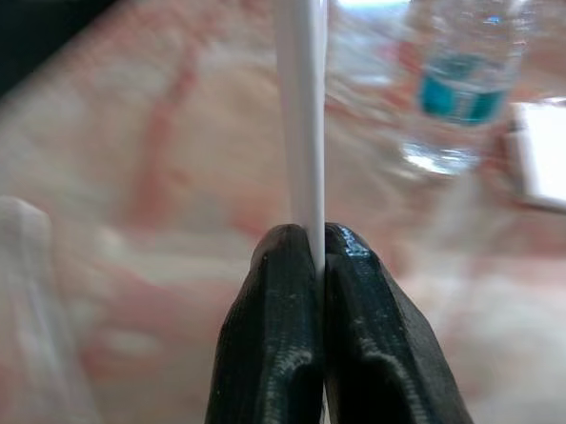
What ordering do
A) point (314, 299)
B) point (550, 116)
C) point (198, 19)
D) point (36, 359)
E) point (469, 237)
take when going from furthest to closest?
point (198, 19) → point (550, 116) → point (469, 237) → point (36, 359) → point (314, 299)

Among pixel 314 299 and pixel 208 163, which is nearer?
pixel 314 299

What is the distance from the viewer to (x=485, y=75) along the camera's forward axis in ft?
0.690

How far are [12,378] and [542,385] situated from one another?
0.726 ft

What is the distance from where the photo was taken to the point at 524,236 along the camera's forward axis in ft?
0.719

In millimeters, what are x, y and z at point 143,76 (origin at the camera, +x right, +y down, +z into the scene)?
(-134, -130, 368)

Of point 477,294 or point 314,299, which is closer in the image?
point 314,299

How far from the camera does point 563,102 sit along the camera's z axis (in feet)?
0.919

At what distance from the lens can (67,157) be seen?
10.96 inches

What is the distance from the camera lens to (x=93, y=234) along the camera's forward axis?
0.224m

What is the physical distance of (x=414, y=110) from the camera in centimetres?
23.9

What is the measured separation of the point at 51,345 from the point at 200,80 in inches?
10.23

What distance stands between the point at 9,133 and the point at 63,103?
52mm

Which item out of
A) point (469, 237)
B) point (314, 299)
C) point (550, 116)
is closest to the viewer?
point (314, 299)

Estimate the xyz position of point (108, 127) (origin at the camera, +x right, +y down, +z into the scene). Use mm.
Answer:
(-139, -68, 306)

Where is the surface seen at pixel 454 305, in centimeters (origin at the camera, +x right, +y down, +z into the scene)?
(8.2, 4.5, 18.7)

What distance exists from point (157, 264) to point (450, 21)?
20.1 centimetres

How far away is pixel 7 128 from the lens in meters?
0.311

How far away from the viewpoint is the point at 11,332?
18.0 cm

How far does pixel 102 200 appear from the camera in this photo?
0.244m

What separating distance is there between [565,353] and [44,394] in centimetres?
22.2

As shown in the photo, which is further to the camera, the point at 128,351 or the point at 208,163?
the point at 208,163

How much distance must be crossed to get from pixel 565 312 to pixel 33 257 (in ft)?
0.892
